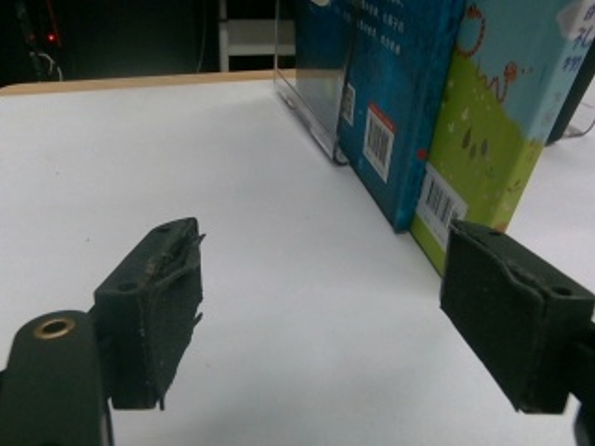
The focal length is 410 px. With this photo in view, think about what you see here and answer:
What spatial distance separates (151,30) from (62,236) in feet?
5.141

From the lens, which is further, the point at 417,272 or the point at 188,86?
the point at 188,86

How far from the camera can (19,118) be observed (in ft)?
1.003

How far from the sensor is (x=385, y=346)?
0.170 metres

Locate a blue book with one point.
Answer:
[391,103]

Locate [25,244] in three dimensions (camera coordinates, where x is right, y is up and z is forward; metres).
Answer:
(-0.137, -0.011, 0.197)

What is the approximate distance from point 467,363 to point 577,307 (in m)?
0.110

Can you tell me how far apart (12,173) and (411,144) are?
0.784 ft

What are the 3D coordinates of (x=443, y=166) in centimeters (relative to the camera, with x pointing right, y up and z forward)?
(6.7, 2.6, 18.7)

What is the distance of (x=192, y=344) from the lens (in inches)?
6.39

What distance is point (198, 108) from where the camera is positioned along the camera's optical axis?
34.1 centimetres

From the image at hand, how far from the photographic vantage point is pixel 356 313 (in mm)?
183

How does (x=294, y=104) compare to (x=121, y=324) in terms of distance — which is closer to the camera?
(x=121, y=324)

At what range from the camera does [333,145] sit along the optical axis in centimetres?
27.0

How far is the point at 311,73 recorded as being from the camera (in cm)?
29.4

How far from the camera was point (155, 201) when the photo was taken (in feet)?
0.769

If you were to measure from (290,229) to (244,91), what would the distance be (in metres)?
0.204

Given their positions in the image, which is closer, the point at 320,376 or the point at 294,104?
the point at 320,376
